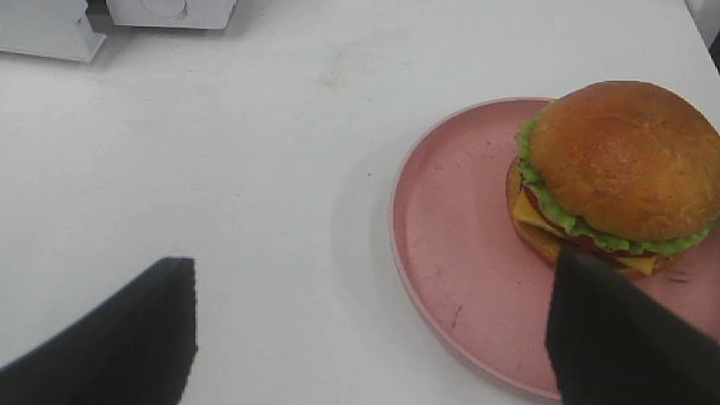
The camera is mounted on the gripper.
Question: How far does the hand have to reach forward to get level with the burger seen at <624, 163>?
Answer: 19 cm.

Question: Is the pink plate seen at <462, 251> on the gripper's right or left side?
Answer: Right.

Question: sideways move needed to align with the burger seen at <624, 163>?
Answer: Right by 13 cm.

